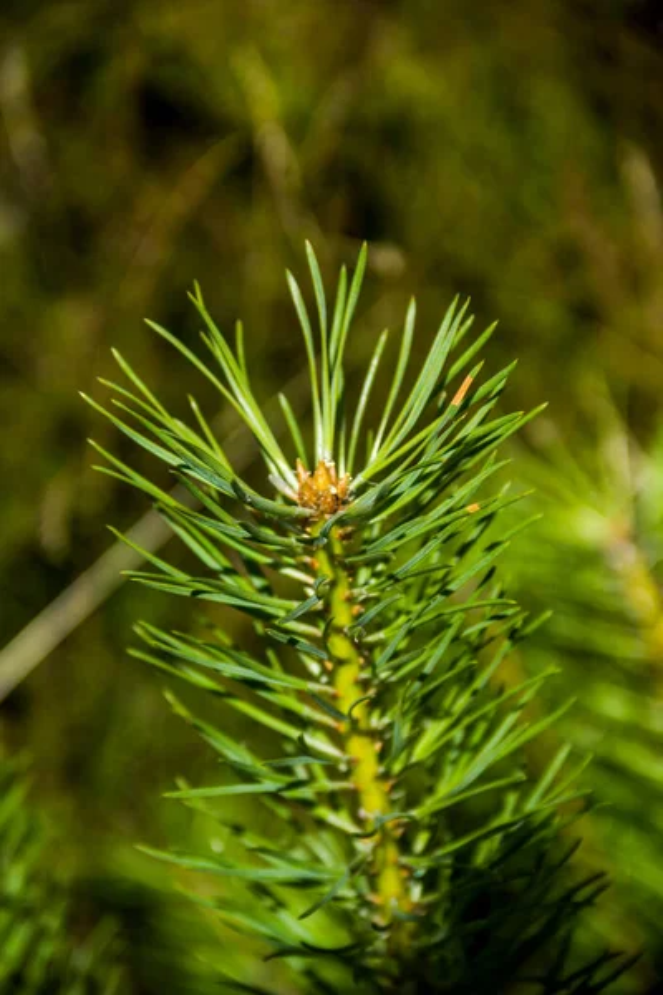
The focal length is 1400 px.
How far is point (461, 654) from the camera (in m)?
0.326
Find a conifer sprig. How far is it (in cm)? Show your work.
Location: (363, 670)
Endpoints: (290, 279), (436, 989)
Span in pixels = √((436 - 290)² + (989 - 279)²) = 725 px
Physical span ≈ 17.2 cm
Depth = focal length × physical span / span in pixels = 1400 × 17.2 / 725 = 33.2 cm
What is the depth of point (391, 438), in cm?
31.0
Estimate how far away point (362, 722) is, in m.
0.326
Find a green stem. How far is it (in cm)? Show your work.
Location: (362, 743)
Endpoints: (315, 528), (398, 942)
Span in pixels = √((398 - 315)² + (942 - 528)²) = 422 px
Physical span ≈ 9.9 cm
Depth = focal length × physical span / span in pixels = 1400 × 9.9 / 422 = 32.8 cm
